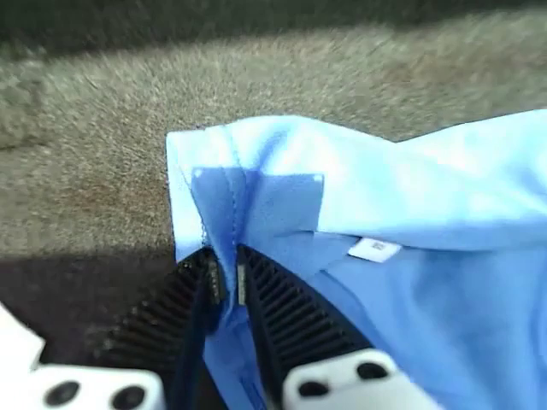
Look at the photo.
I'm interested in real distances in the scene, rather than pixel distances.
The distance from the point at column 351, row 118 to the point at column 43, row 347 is 16 centimeters.
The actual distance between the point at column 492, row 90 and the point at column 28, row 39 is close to 16 centimeters.
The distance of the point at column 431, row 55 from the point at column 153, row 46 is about 10 centimeters.
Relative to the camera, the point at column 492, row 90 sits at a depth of 14 centimeters.
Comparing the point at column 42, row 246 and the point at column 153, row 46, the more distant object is the point at column 42, row 246.
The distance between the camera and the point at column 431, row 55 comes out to 14 centimeters.
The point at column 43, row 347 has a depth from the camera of 16 centimeters.
